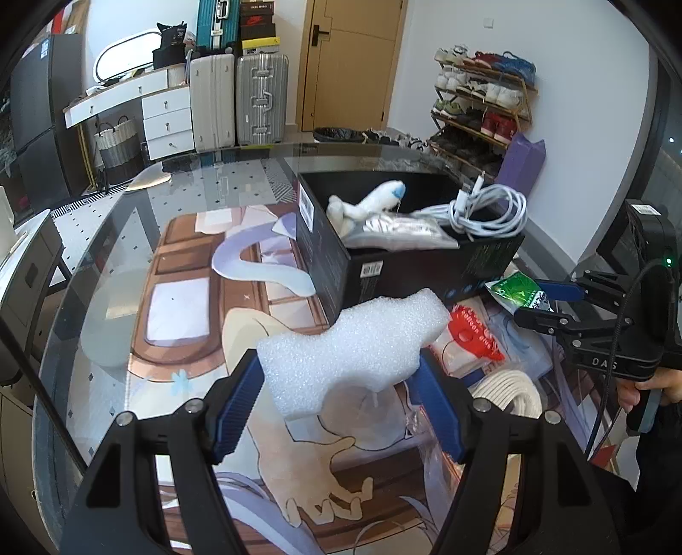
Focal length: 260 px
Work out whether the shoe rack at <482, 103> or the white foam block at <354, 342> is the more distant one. the shoe rack
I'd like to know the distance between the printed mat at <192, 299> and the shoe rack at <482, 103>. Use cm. 168.3 cm
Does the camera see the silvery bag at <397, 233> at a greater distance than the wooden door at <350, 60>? no
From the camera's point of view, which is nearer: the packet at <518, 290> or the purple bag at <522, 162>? the packet
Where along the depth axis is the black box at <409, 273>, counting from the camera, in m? 0.162 m
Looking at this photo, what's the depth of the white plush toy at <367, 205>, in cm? 22.8 cm
